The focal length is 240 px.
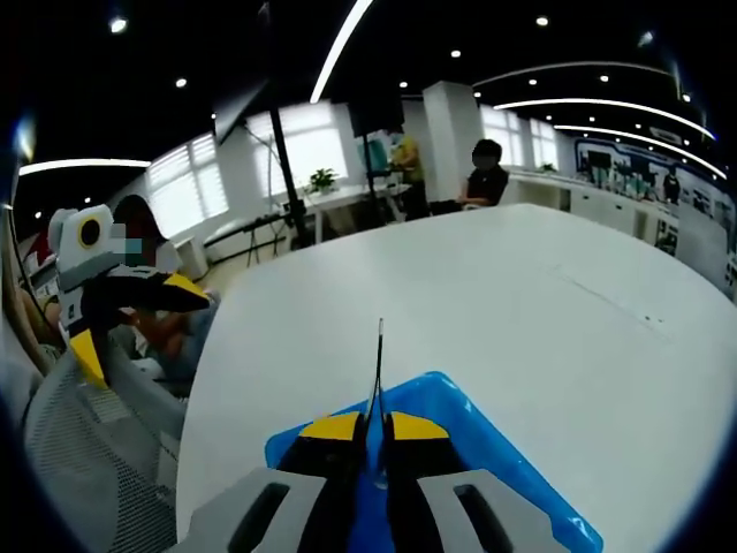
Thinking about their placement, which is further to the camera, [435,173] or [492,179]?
[435,173]

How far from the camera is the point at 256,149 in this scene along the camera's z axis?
3131 millimetres

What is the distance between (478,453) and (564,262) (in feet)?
1.400

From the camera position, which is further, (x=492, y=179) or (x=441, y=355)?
(x=492, y=179)

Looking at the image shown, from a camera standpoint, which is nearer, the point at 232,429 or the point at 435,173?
the point at 232,429

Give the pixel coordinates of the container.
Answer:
(489, 445)

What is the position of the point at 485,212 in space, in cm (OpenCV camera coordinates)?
(39.4, -28.8, 74.3)

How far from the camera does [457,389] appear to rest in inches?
5.23

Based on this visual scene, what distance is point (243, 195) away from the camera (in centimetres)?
336.5

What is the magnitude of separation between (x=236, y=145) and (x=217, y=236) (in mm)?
3699

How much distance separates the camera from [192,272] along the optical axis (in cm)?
305.0

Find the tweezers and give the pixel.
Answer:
(379, 358)

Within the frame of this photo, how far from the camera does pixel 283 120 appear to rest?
3.072 metres

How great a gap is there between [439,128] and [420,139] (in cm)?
68.8

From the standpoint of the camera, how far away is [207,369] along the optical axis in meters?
0.260

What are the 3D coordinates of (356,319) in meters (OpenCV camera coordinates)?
(-0.020, 0.031, 0.315)

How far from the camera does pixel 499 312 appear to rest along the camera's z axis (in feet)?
0.902

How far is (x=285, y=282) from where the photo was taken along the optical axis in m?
0.464

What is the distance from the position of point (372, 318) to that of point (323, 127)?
425.6cm
